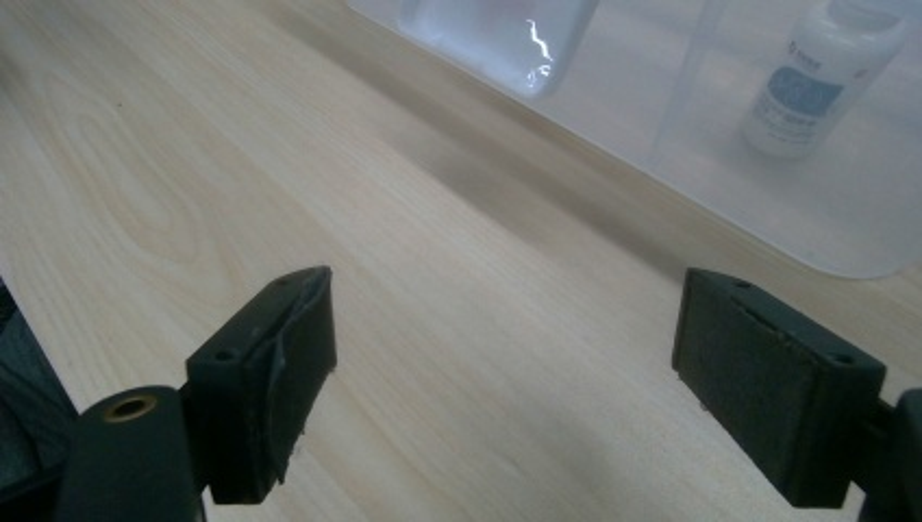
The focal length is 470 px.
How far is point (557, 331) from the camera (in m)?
0.17
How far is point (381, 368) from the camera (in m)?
0.17
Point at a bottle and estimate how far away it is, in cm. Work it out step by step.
Location: (820, 75)
Endpoints: (787, 47), (852, 102)
Apparent size = sqrt((852 - 787)**2 + (102 - 47)**2) = 85 px
Physical size ~ 2.9 cm
Distance from the camera = focal length * physical size / apparent size = 470 * 2.9 / 85 = 16.0 cm
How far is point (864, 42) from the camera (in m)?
0.14
